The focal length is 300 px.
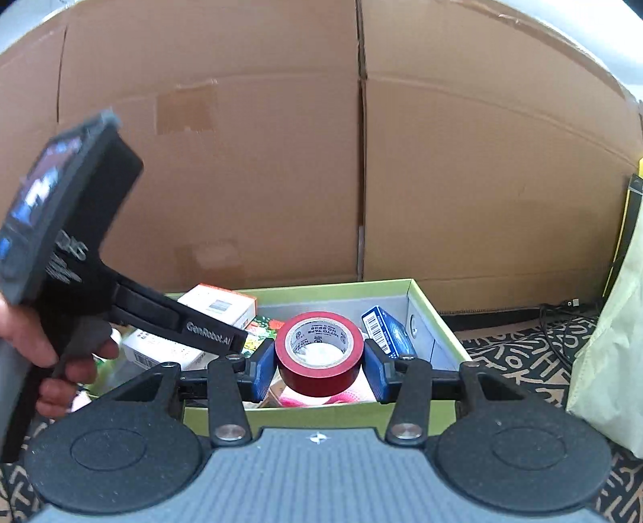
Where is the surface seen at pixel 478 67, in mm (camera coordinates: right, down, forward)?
(198, -248, 261)

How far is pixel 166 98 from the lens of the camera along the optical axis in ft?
0.789

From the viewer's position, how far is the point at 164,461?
4.2 centimetres

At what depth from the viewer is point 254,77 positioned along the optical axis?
9.77 inches

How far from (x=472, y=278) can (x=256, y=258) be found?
279mm

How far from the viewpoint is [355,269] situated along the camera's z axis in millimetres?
341

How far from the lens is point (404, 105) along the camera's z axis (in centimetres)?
27.5

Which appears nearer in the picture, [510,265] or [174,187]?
[174,187]

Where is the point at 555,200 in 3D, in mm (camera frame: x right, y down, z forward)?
(362, -108, 336)

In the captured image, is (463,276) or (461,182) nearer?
(461,182)

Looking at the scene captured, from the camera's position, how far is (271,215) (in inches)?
12.04

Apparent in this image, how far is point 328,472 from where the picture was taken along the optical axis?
0.147 ft

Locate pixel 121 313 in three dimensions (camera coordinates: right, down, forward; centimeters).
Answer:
(-9.3, 2.0, 11.9)

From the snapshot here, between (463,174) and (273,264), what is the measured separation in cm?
24.5

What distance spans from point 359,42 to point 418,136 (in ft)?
0.407

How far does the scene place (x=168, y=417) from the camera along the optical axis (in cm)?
5.5

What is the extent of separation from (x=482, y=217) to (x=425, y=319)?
0.562 ft

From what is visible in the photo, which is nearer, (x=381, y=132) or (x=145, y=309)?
(x=145, y=309)

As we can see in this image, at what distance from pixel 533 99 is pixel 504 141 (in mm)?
96

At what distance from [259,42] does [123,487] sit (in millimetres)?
336

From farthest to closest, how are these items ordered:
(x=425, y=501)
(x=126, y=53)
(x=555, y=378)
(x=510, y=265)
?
(x=510, y=265) → (x=555, y=378) → (x=126, y=53) → (x=425, y=501)

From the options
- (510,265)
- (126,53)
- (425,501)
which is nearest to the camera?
(425,501)

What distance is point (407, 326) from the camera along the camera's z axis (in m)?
0.307
